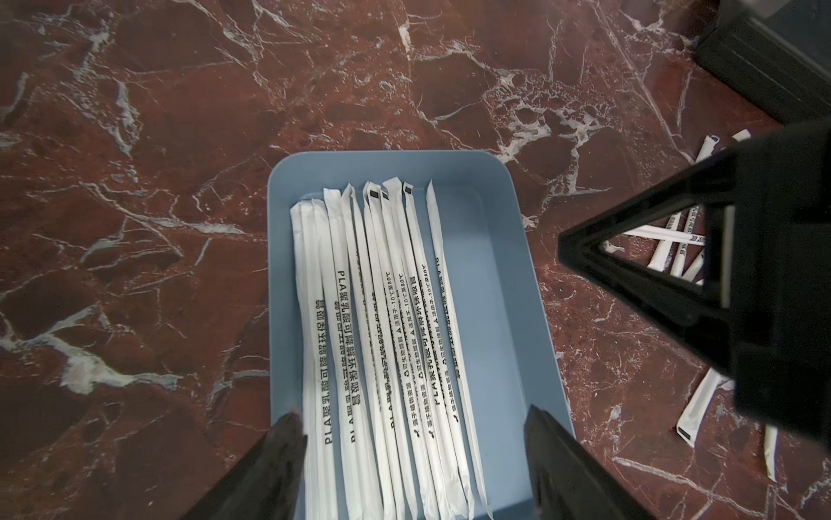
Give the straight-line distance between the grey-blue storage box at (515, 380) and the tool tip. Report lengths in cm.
16.1

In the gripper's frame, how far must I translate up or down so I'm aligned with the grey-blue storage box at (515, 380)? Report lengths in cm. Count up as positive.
-9.6

